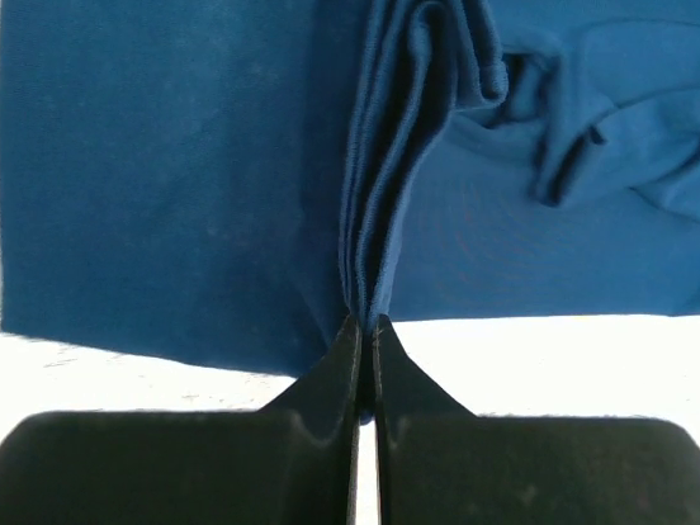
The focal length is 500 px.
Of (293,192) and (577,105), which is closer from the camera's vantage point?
(293,192)

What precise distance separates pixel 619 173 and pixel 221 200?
210mm

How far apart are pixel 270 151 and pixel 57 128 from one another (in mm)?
76

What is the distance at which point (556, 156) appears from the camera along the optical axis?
246mm

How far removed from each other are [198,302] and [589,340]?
0.801 feet

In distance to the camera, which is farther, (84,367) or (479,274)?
(479,274)

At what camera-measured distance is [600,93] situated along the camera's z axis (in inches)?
10.10

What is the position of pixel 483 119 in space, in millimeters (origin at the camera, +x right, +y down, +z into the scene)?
(64, -68, 233)

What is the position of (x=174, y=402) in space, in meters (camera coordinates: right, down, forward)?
(-0.078, 0.062, 0.225)

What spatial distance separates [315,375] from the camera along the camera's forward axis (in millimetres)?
95

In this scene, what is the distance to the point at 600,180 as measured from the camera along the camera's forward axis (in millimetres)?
259

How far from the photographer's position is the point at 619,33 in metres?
0.257

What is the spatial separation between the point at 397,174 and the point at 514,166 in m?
0.125

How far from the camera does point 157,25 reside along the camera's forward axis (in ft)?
0.595

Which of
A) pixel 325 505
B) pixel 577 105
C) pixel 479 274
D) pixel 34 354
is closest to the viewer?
pixel 325 505

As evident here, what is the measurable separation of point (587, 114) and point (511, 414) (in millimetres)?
178

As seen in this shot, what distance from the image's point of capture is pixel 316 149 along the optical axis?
200 millimetres

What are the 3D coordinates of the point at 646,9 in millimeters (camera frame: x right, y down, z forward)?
(161, -137, 259)

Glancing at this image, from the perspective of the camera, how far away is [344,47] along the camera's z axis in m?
0.188

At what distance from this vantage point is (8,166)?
0.593 ft

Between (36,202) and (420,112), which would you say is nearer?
(420,112)

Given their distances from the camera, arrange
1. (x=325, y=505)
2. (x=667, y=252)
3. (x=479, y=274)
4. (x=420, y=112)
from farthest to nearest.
(x=667, y=252), (x=479, y=274), (x=420, y=112), (x=325, y=505)
